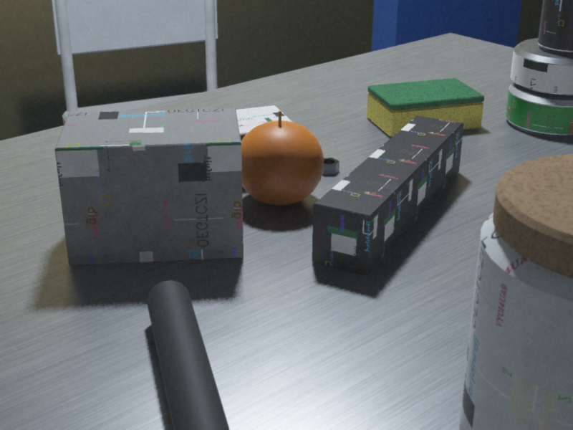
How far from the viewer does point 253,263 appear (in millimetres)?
562

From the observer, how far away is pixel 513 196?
297 mm

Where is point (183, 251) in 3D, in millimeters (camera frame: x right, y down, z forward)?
(-68, 24, 561)

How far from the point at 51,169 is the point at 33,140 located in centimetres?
7.5

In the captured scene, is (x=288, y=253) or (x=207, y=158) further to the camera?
(x=288, y=253)

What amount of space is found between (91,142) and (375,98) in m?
0.339

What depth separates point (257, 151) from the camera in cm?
61.1

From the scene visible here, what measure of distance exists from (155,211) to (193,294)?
6.1 cm

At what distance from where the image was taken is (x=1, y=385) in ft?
1.456

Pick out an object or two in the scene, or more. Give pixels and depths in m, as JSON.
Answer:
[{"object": "sponge", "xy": [424, 102], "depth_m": 0.766}, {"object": "nut", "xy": [331, 166], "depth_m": 0.692}]

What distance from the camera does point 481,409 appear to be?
319 mm

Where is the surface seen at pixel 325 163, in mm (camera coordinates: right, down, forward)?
(32, -41, 695)

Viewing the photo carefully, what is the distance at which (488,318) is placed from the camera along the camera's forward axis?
1.002ft

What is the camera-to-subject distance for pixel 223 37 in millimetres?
2943

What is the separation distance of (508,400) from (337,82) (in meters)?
0.655

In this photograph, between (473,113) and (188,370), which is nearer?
(188,370)

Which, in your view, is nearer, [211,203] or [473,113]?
[211,203]

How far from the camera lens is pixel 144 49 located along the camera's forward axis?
112.10 inches
